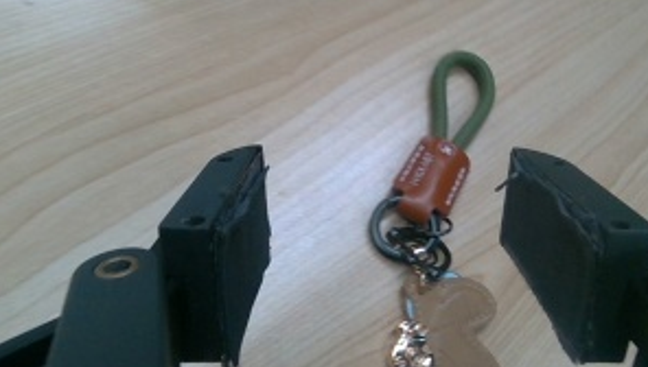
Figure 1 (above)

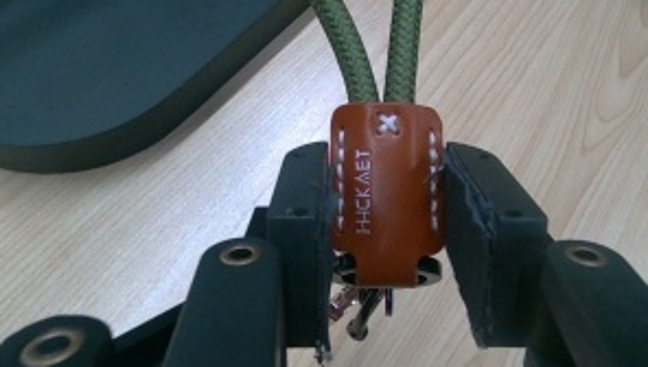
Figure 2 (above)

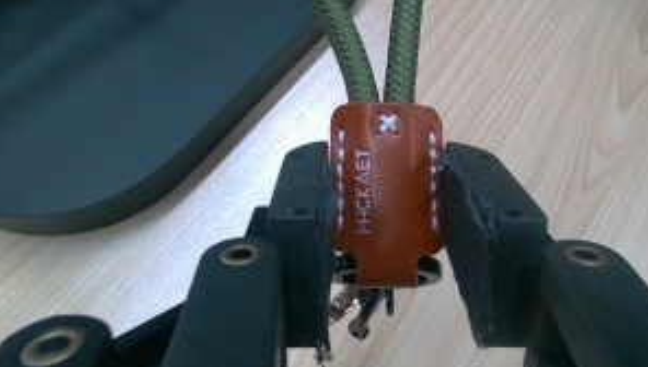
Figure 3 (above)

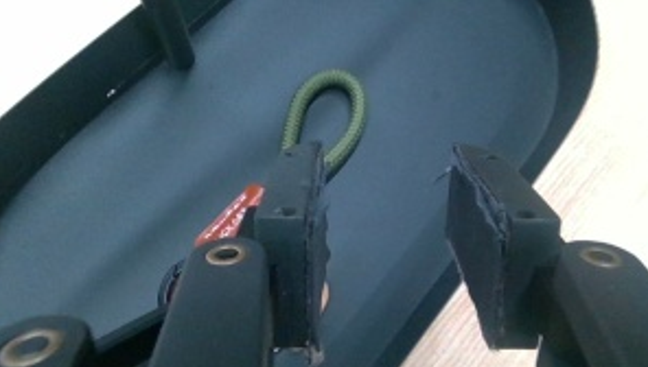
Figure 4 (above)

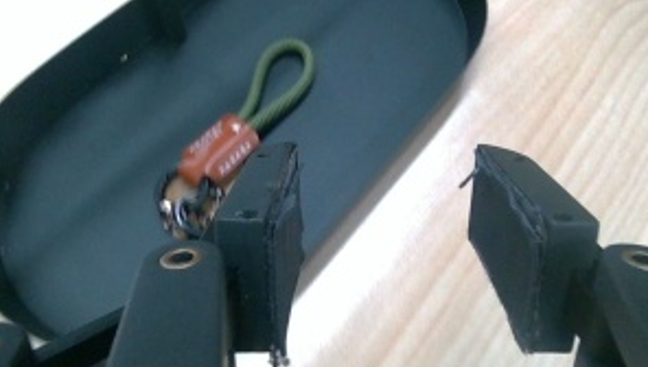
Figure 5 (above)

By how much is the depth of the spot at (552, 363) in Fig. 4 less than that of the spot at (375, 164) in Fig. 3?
2.3cm
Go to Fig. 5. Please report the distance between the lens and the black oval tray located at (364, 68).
approx. 27.4cm
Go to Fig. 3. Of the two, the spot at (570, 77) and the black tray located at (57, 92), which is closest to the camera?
the black tray located at (57, 92)
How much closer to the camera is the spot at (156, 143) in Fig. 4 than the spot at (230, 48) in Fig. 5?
7.9cm
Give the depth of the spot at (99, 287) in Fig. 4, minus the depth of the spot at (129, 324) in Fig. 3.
-4.1cm
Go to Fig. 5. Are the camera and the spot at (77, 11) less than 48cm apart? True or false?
true
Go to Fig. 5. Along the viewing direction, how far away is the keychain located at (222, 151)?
approx. 23.5cm
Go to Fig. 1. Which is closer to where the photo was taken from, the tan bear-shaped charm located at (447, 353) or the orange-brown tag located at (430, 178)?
the tan bear-shaped charm
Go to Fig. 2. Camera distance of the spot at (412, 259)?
approx. 9.5cm
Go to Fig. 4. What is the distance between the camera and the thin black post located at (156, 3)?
approx. 16.7cm
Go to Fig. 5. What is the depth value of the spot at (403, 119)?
approx. 26.3cm
